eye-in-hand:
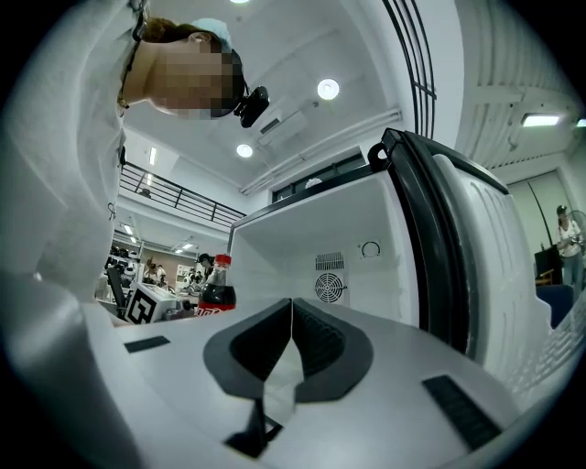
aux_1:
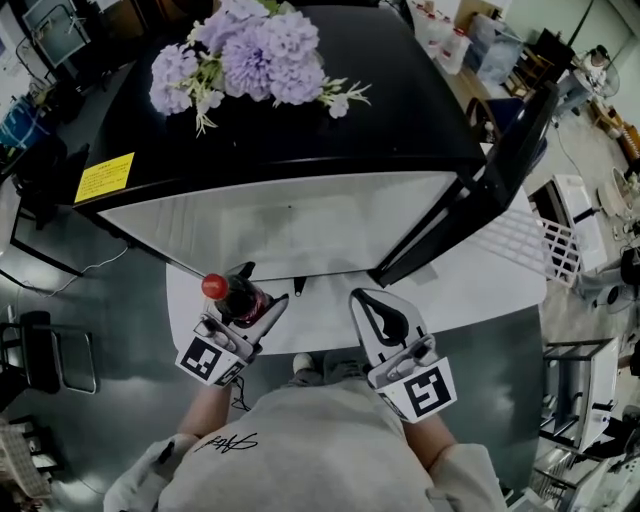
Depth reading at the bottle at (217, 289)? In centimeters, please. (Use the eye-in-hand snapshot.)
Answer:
approximately 20.1 centimeters
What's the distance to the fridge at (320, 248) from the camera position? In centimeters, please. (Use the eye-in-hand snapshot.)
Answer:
approximately 43.1 centimeters
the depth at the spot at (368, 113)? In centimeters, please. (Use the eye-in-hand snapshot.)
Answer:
approximately 263.3 centimeters
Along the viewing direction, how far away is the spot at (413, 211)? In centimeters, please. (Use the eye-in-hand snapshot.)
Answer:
approximately 11.0 centimeters
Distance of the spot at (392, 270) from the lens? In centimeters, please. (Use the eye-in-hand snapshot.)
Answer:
approximately 28.8 centimeters
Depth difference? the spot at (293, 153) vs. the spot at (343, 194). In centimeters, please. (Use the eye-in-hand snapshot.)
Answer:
approximately 374.9 centimeters
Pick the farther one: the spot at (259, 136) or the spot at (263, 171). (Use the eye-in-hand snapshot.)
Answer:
the spot at (263, 171)
